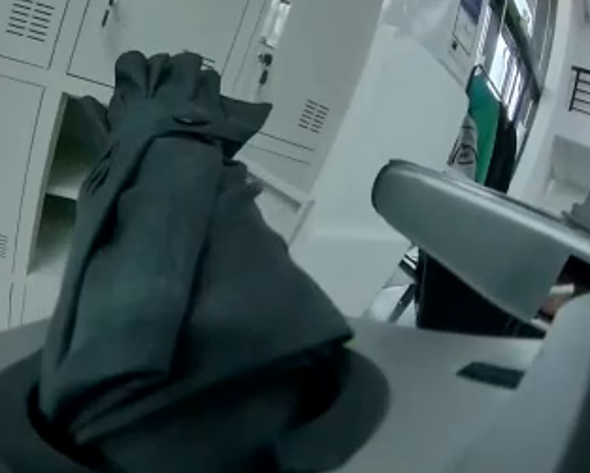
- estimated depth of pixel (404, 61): 607 millimeters
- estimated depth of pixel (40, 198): 373 millimeters
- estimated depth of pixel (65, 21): 235 millimeters
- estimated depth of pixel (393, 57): 580 millimeters
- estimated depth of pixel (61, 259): 521 millimeters
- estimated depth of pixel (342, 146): 670 millimeters
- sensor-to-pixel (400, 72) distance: 617 millimeters
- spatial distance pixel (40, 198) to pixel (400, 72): 813 millimeters
